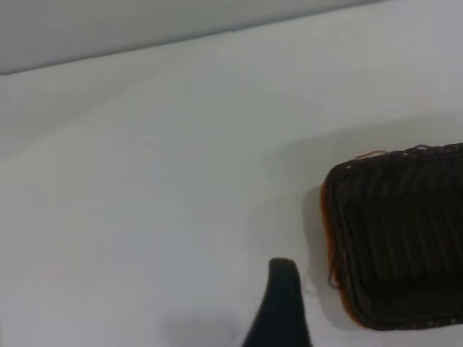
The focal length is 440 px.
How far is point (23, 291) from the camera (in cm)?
61.2
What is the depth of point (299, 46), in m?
0.73
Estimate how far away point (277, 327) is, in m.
0.09
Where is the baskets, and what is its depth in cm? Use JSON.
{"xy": [404, 231], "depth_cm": 58.1}
